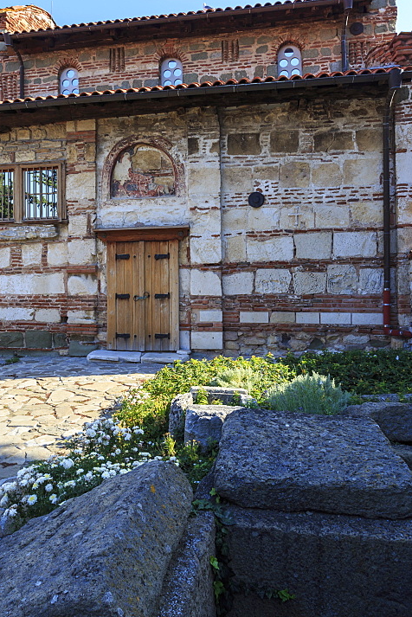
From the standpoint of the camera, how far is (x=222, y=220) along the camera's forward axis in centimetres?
870

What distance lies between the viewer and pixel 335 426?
302cm

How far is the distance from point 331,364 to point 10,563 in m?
5.03

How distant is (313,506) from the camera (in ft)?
7.65

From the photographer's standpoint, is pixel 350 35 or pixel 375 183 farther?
pixel 350 35

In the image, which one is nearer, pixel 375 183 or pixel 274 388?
pixel 274 388

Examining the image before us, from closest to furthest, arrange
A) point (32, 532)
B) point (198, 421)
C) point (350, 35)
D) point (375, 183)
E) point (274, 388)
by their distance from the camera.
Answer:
point (32, 532) < point (198, 421) < point (274, 388) < point (375, 183) < point (350, 35)

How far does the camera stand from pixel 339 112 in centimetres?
842

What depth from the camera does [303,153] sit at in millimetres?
8540

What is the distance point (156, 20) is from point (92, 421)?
9.53 meters

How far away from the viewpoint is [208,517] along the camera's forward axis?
223 centimetres

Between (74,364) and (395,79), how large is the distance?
7.17 meters

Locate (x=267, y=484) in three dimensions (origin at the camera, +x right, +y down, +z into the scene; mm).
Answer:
(286, 819, 2317)

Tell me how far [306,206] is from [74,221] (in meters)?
4.41

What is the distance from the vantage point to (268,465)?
2.43m

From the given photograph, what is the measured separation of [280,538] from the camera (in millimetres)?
2232

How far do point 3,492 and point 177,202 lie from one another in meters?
6.42

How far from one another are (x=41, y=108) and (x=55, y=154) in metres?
0.88

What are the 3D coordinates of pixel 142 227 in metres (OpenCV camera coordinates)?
(-1.19, -1.53, 8.73)

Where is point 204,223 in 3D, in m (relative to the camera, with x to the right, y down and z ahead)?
(-0.03, -1.57, 8.65)

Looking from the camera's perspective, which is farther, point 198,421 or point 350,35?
point 350,35

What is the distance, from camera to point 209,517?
223cm

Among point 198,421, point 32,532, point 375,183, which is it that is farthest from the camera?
point 375,183
